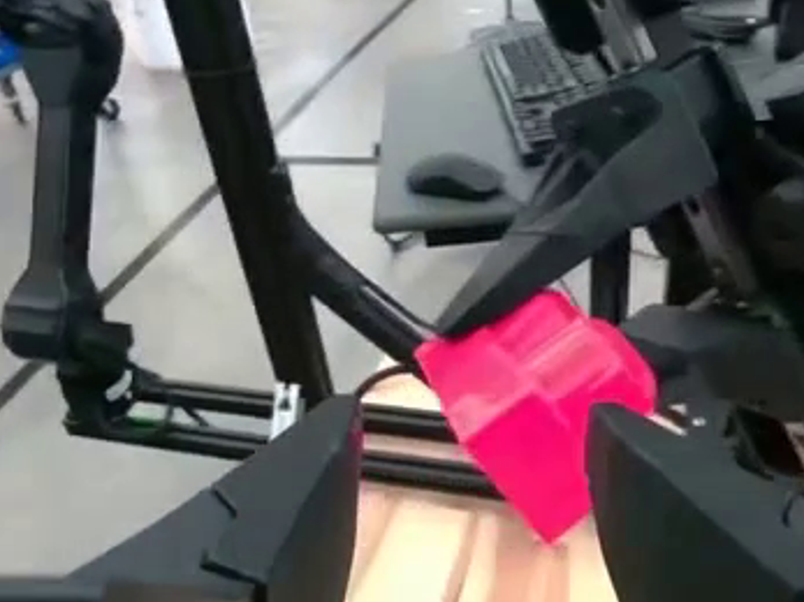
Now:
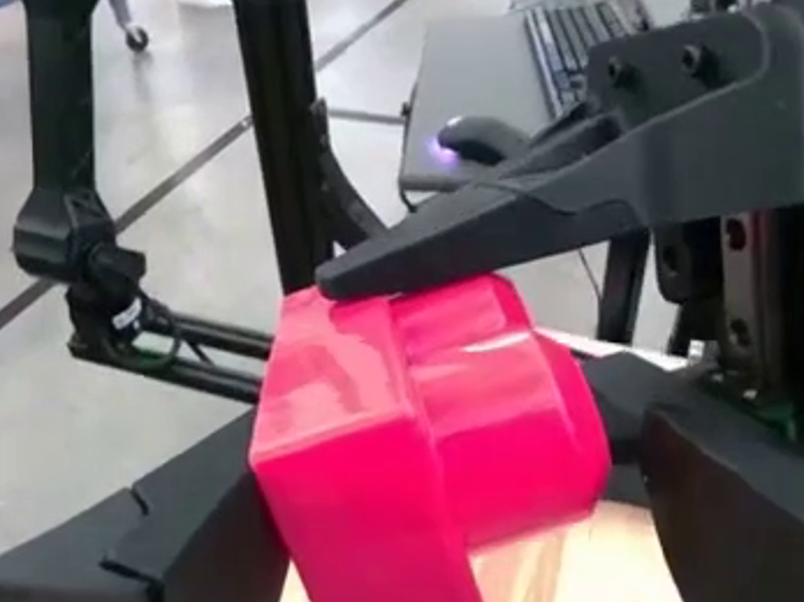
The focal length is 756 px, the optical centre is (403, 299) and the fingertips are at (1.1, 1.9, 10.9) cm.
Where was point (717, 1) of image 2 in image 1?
[620, 66]
